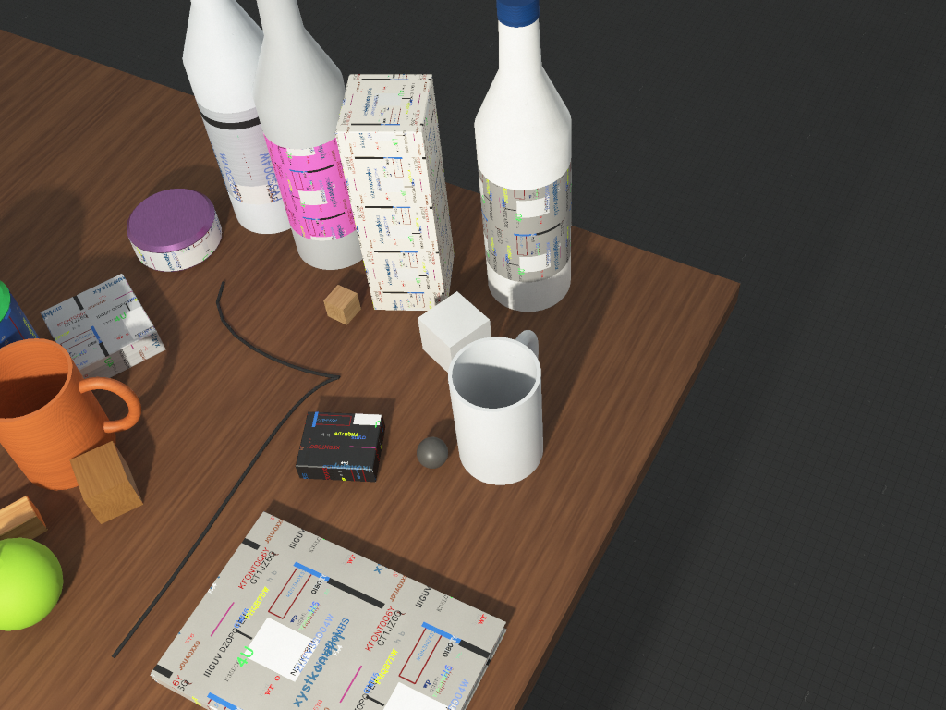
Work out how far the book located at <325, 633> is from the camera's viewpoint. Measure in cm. 76.9
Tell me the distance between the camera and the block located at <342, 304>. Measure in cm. 94.9
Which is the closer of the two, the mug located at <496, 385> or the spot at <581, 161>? mug located at <496, 385>
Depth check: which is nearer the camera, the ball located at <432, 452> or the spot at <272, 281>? ball located at <432, 452>
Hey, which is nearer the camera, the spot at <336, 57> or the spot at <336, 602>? spot at <336, 602>
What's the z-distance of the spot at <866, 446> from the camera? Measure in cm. 182.2
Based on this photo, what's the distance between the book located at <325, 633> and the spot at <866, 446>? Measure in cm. 131.1
